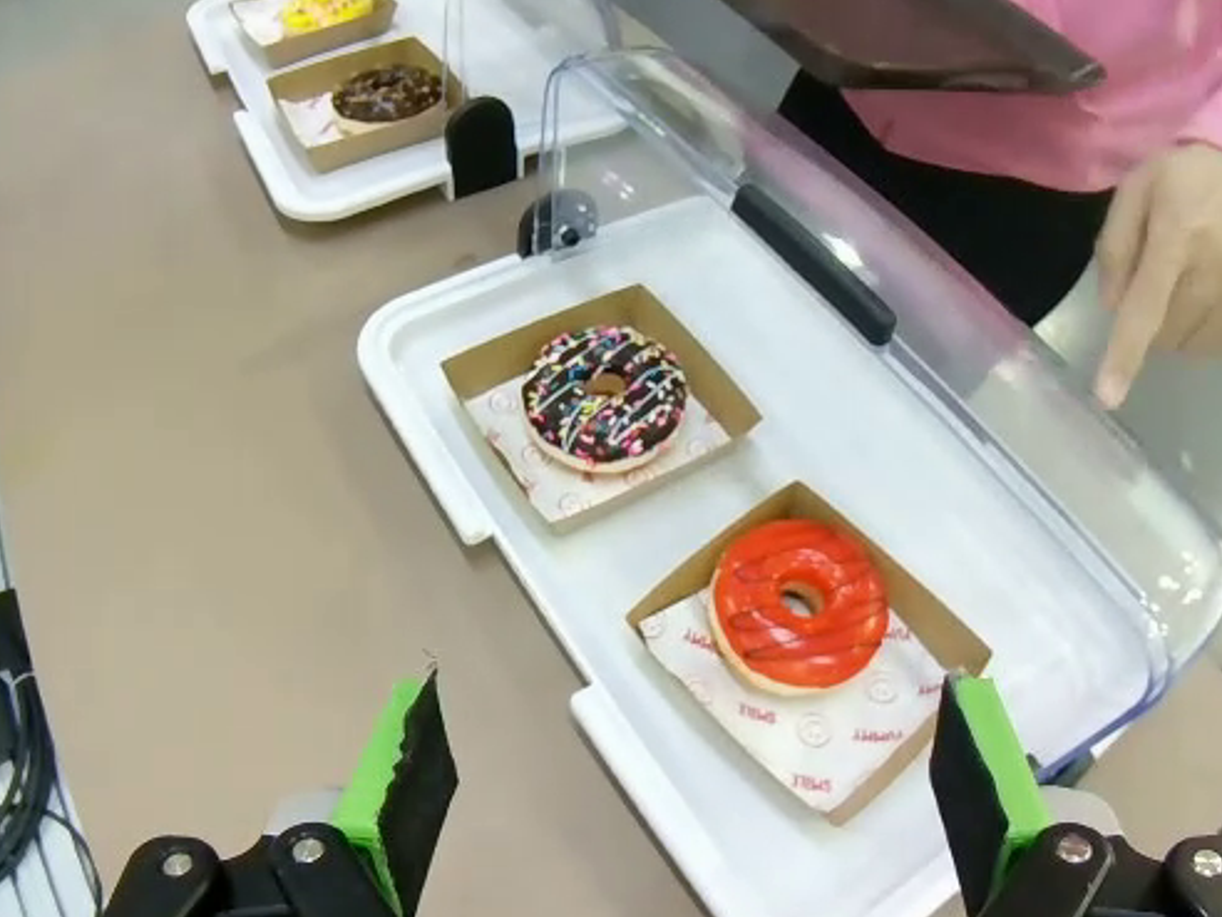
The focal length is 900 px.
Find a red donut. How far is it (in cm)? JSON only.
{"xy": [805, 565], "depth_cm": 45.1}
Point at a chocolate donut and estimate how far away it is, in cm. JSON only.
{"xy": [607, 391], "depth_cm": 52.6}
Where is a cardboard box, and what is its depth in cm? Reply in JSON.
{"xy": [497, 361], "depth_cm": 52.7}
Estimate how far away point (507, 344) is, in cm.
52.8
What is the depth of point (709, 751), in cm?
42.2
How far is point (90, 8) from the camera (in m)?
2.314
